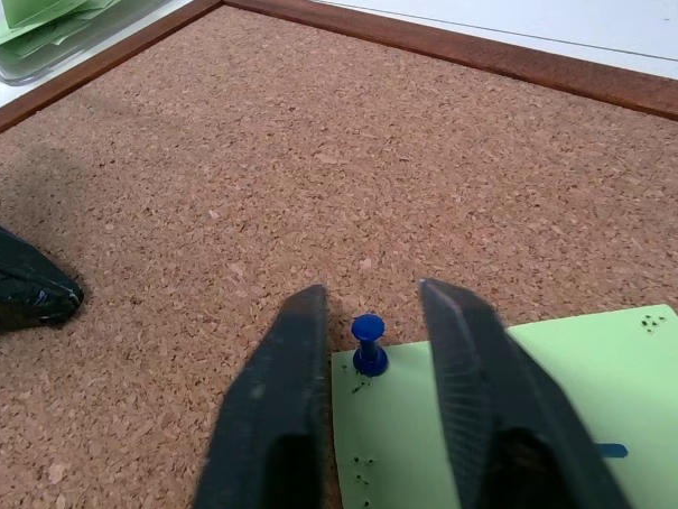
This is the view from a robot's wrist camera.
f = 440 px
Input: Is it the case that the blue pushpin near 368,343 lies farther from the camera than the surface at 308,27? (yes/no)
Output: no
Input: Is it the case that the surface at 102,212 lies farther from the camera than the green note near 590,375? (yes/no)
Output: yes
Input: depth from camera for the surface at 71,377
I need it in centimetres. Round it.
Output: 11 centimetres
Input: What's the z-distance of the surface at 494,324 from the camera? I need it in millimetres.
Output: 77 millimetres
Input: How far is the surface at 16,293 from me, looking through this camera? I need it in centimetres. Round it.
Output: 11 centimetres
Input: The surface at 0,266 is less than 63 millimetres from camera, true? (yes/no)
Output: no
